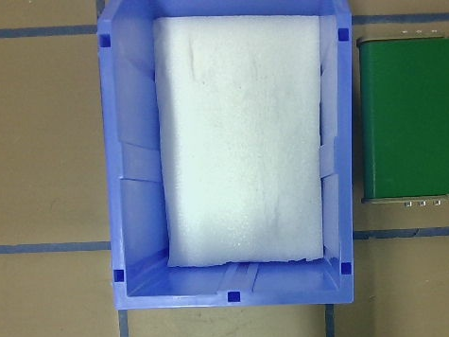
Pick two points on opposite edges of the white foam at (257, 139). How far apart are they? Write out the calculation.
Physical span ≈ 16.6 cm
Opposite edges: (161, 142), (319, 138)
Apparent span = √((319 - 161)² + (142 - 138)²) = 158 px
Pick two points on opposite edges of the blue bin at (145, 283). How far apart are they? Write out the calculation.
Physical span ≈ 20.2 cm
Opposite edges: (106, 154), (351, 152)
Apparent span = √((351 - 106)² + (154 - 152)²) = 245 px
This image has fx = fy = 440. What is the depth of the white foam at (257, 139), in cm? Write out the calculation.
Depth = focal length · physical span / apparent span = 440 · 16.6 / 158 = 46.2 cm
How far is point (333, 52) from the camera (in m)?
0.376
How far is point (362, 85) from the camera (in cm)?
42.9
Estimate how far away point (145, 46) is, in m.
0.433
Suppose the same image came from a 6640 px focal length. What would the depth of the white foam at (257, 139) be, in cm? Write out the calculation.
Depth = focal length · physical span / apparent span = 6640 · 16.6 / 158 = 697.6 cm
